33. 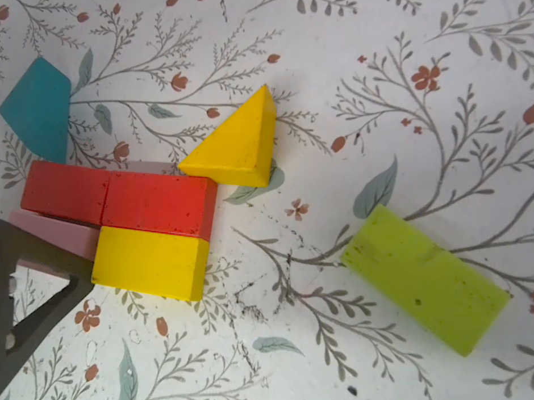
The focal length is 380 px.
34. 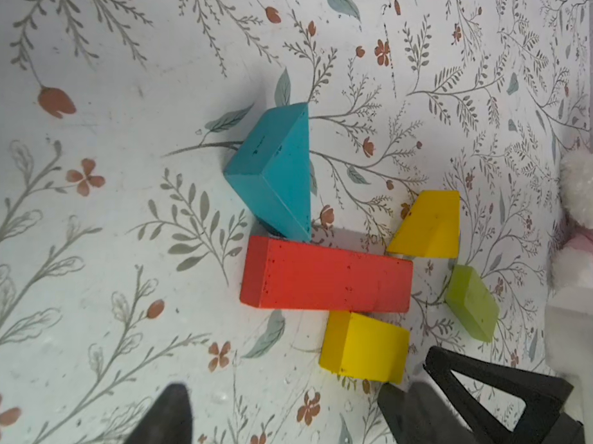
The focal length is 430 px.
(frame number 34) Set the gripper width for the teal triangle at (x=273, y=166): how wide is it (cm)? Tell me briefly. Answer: About 3.8 centimeters across.
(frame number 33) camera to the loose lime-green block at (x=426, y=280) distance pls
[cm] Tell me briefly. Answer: Roughly 15.9 centimeters.
